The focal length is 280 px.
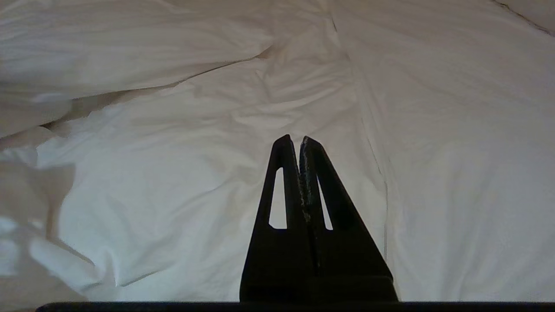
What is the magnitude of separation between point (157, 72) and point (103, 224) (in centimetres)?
25.5

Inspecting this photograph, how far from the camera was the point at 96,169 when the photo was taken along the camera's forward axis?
376mm

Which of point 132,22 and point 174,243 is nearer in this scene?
point 174,243

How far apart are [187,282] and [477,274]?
339 millimetres

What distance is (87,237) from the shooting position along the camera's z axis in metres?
0.356

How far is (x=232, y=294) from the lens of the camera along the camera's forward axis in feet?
1.145

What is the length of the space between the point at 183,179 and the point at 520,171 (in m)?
0.418

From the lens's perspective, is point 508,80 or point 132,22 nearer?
point 508,80

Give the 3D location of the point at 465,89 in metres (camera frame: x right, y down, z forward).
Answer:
(0.280, -0.103, 0.418)

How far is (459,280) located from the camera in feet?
1.012

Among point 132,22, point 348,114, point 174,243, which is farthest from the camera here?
point 132,22

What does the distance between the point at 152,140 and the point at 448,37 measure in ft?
1.810

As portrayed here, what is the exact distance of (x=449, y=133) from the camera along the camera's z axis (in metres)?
0.374

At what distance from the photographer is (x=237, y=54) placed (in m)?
0.598

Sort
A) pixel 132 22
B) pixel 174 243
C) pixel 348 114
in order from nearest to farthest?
pixel 174 243 → pixel 348 114 → pixel 132 22

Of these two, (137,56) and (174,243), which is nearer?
(174,243)

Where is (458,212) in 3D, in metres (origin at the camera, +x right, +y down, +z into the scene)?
(0.213, 0.066, 0.330)

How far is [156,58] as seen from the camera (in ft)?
1.498

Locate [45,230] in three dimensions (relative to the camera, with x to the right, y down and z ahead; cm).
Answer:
(-28.2, 8.7, 33.1)

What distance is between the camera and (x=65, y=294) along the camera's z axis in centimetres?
33.6

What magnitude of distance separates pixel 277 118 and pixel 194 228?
206mm

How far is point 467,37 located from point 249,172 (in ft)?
1.573

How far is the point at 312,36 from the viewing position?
697 millimetres
